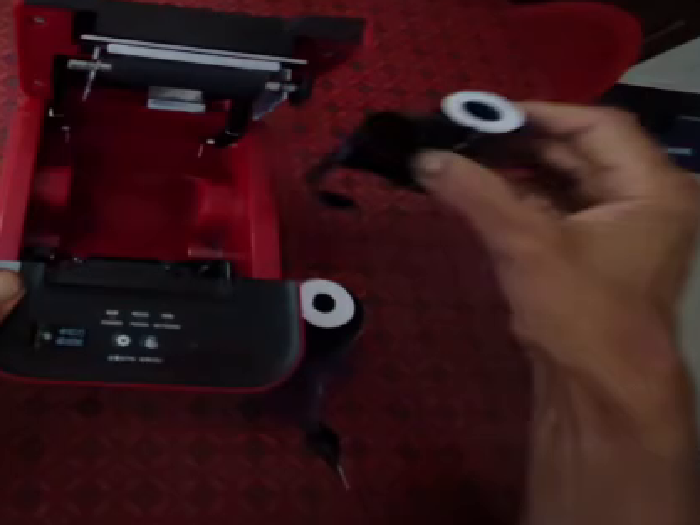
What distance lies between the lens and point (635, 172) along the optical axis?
10.59 inches

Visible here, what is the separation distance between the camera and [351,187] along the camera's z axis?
0.384m

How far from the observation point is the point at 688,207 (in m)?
0.267

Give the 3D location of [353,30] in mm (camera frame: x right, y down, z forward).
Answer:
(5, -105, 191)

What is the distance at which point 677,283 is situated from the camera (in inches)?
10.64

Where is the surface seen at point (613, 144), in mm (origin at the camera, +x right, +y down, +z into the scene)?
(96, -65, 271)

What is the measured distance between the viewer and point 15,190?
18.3 centimetres

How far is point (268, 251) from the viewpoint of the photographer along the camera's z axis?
23.7cm

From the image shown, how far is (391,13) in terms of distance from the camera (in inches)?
17.44

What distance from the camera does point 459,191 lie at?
0.849 ft

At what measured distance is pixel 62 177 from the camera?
0.207 m

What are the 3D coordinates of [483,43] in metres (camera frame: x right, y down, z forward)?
(0.105, -0.234, 0.491)
